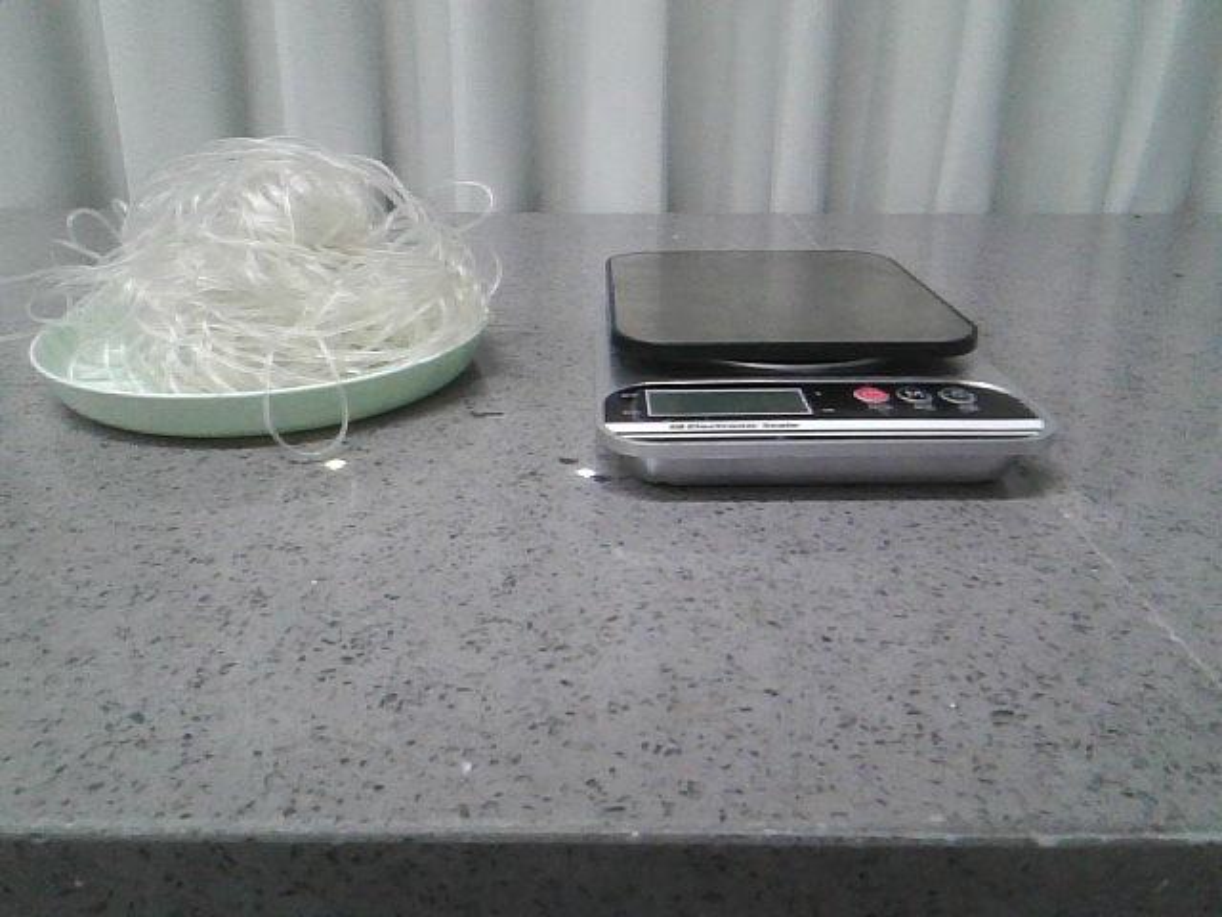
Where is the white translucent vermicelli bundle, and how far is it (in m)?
(260, 264), 0.343 m
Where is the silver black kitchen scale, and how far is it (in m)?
(783, 369), 0.343 m
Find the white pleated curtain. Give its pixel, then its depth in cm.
(564, 107), 80.4 cm
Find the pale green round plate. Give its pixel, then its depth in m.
(220, 377), 0.343 m
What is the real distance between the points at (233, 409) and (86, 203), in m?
0.622
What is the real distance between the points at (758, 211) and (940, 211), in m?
0.148
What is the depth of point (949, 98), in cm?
73.9
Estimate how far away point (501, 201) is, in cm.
76.9
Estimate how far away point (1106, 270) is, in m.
0.775
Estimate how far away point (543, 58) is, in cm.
79.6
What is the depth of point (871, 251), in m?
0.835
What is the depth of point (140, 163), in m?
0.753
